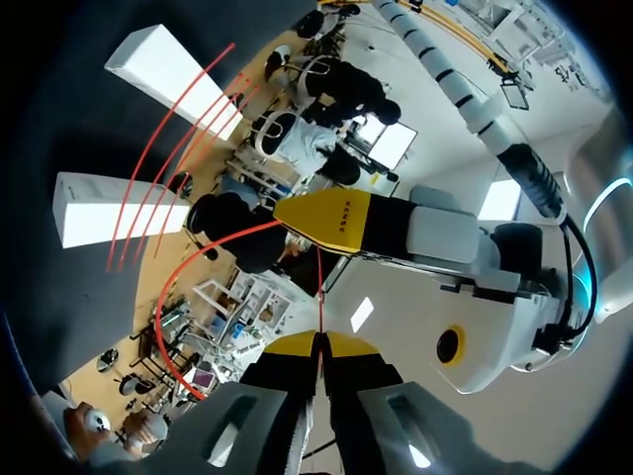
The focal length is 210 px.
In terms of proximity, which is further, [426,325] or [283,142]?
[426,325]

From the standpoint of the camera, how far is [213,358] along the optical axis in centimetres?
223.3

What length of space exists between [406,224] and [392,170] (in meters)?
2.341

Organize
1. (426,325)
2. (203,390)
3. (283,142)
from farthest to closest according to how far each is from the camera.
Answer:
(203,390), (426,325), (283,142)

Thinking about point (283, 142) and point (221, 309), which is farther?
point (221, 309)

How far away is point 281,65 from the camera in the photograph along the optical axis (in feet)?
4.237

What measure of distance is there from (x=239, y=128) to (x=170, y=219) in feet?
5.729

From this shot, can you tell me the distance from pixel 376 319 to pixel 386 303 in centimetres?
30.0

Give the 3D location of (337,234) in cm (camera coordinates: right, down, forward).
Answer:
(0.7, -0.3, 9.0)

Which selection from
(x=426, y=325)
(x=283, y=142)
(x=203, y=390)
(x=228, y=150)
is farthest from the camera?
(x=203, y=390)

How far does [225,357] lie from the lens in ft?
7.749

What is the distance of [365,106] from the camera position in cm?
118.7

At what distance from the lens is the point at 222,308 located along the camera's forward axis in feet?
8.697

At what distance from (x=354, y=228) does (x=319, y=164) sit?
129.7 cm

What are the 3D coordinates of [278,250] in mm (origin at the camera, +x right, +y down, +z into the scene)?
(-283, 59, 1351)

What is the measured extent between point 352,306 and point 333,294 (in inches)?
68.61

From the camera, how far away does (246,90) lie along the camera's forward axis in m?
1.325

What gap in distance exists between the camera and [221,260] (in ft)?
10.608

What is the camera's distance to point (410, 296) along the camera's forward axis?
260.2 centimetres

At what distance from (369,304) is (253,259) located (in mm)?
2912

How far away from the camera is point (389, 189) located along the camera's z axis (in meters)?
6.069

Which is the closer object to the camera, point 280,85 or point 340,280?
point 280,85

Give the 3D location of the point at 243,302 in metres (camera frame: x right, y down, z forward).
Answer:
(-1.260, 0.979, 3.122)
